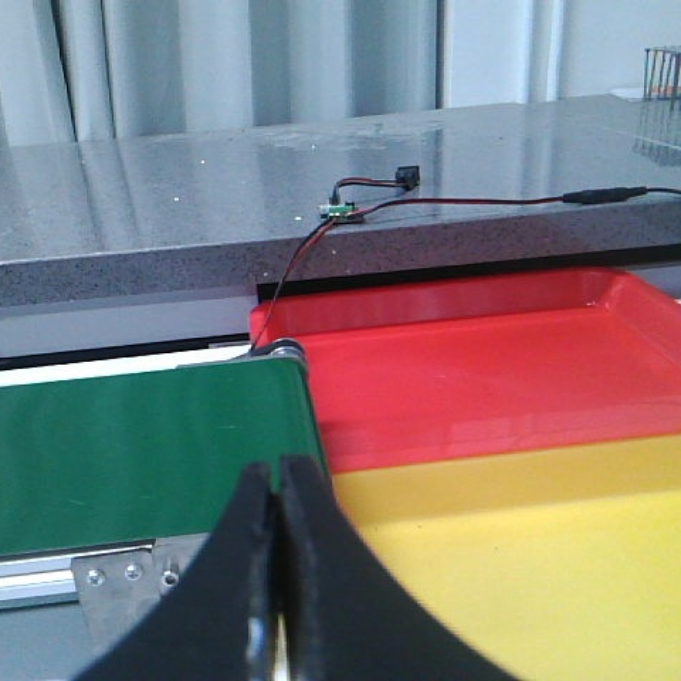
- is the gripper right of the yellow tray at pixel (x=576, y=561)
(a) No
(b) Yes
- a
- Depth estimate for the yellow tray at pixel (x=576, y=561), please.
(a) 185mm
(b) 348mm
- b
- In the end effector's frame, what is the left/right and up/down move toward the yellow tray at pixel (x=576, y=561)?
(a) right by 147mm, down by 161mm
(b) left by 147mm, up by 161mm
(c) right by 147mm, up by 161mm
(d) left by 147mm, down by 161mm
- a
